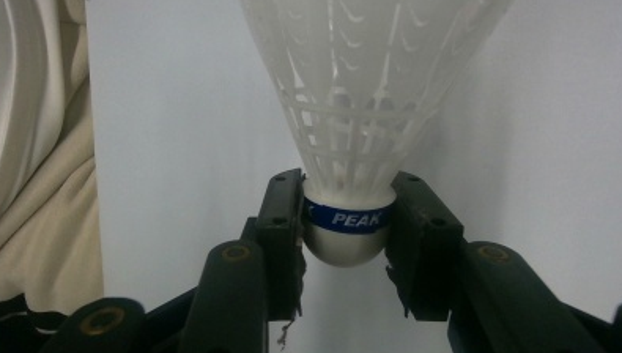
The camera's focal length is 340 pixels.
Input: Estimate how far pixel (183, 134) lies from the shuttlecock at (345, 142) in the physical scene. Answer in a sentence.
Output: The shuttlecock at (345, 142) and pixel (183, 134) sit about 11.9 cm from each other.
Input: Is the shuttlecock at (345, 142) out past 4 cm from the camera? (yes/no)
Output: yes
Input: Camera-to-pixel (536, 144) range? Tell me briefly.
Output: The camera's distance to pixel (536, 144) comes out to 17.2 cm.
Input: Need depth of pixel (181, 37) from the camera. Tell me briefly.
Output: The depth of pixel (181, 37) is 15.6 cm.
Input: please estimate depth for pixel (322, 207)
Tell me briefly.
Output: The photo places pixel (322, 207) at a depth of 7.0 cm.
